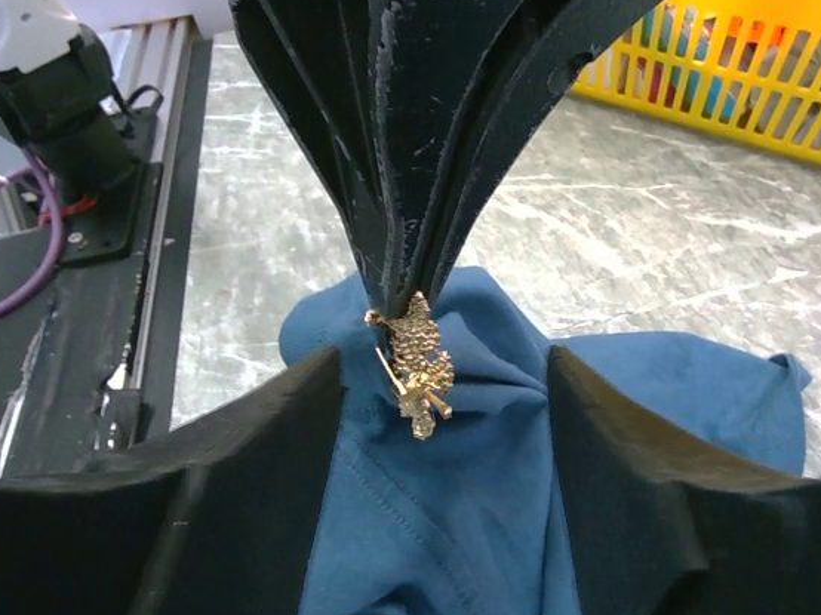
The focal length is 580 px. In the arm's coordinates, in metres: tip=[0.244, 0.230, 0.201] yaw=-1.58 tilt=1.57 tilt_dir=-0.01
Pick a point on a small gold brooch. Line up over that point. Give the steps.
Small gold brooch: at (418, 363)
Going straight down, the gripper lands at: (442, 357)
Gap right in the image ≈ -0.005 m
Gap up in the image ≈ -0.005 m
Image right, in the arm's axes = (cos(yaw), sin(yaw)) = (cos(-1.58), sin(-1.58)) = (-0.009, -1.000)
Image up, in the arm's axes = (-sin(yaw), cos(yaw)) = (1.000, -0.009)
Move = gap right × image right + gap up × image up = -0.005 × (-0.009, -1.000) + (-0.005) × (1.000, -0.009) = (-0.005, 0.005) m
Goal = tip + move = (0.244, 0.230) + (-0.005, 0.005) = (0.239, 0.235) m
Distance to move = √((-0.005)² + 0.005²) = 0.007 m
Already lined up (within 0.02 m)? 0.007 < 0.02, so yes
